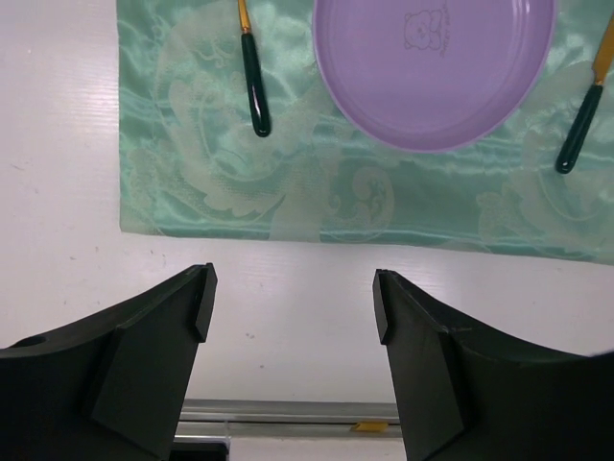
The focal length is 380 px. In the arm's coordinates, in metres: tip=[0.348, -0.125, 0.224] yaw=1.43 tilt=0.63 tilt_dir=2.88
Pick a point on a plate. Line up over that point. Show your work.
Plate: pixel (427, 74)
Where the gripper would land: (282, 194)
Offset right in the picture ≈ 0.126 m
Offset up in the picture ≈ 0.106 m
Picture right, in the arm's axes = (cos(yaw), sin(yaw)) = (cos(1.43), sin(1.43)) = (0.140, 0.990)
Picture up, in the arm's axes = (-sin(yaw), cos(yaw)) = (-0.990, 0.140)
Move = offset right * picture right + offset up * picture up = 0.126 * (0.140, 0.990) + 0.106 * (-0.990, 0.140) = (-0.087, 0.140) m
Goal = tip + move = (0.348, -0.125) + (-0.087, 0.140) = (0.261, 0.015) m
Distance to move = sqrt((-0.087)^2 + 0.140^2) = 0.165 m
Lined up to begin with (within 0.02 m)? 0.165 >= 0.02, so no
